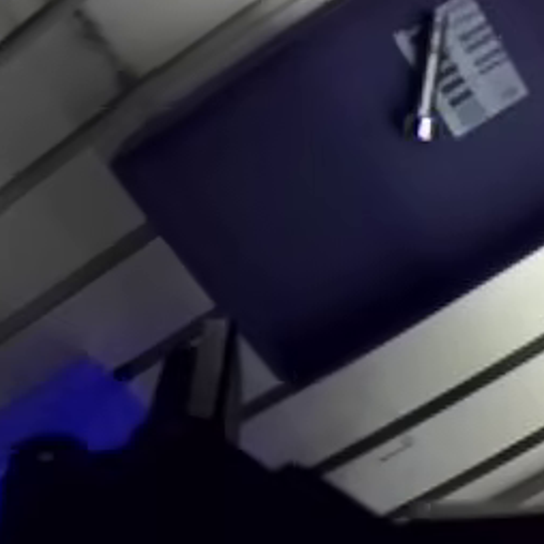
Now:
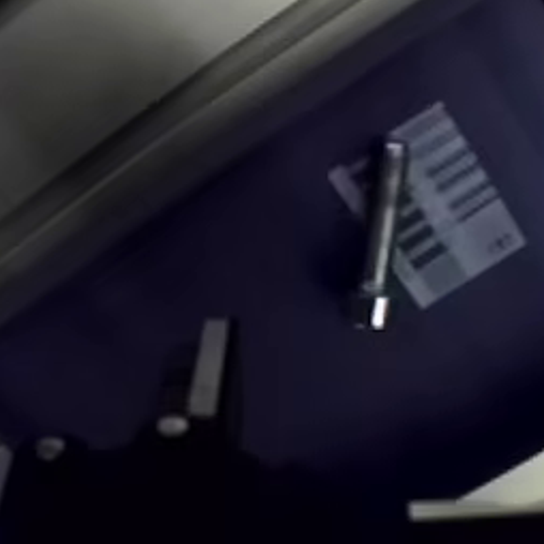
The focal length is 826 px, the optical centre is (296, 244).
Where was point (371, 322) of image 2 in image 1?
[419, 135]
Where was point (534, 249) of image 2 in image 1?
[534, 99]
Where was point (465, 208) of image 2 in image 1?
[485, 65]
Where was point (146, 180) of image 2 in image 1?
[268, 39]
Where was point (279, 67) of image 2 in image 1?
out of view
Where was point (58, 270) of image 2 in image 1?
[210, 90]
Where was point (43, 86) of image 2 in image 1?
out of view
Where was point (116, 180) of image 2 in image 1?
[246, 40]
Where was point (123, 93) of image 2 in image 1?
out of view
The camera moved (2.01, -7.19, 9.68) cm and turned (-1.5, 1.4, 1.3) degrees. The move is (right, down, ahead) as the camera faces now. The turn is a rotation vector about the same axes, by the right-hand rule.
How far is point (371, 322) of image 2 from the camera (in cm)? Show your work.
Same point in image 1: (419, 135)
Lens distortion: small
With the camera's turn undone = (419, 135) rotated by (1.5, -1.4, -1.3) degrees = (396, 111)
Parallax in y = 111 - 322 = -211 px
Pixels from centre = 111 - 244 = -133 px
Depth = (focal length · move down - pixels from centre · move ahead) / parallax = (826 · (-7.19) - (-133) · 9.68) / (-211) = (-5938.94 - (-1287.44)) / (-211) = -4651.5 / (-211) = 22.0 cm
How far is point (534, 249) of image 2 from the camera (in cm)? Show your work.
Same point in image 1: (534, 99)
Lens distortion: too large to triangulate
Depth ≈ 22.9 cm
